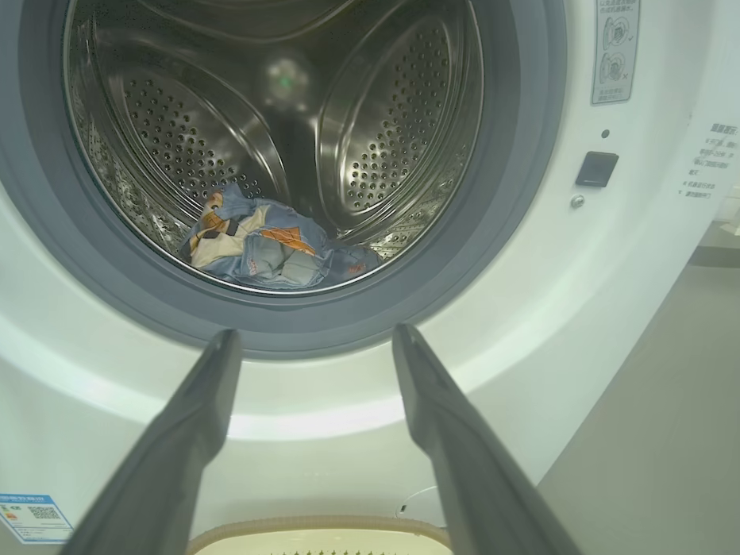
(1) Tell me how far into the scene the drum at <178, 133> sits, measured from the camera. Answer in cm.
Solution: 53.9cm
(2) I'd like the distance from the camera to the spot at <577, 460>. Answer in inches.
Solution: 24.7in
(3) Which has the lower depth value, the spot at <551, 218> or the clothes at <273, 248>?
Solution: The spot at <551, 218>
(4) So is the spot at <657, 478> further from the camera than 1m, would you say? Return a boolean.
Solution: False
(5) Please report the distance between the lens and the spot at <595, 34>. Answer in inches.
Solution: 8.8in
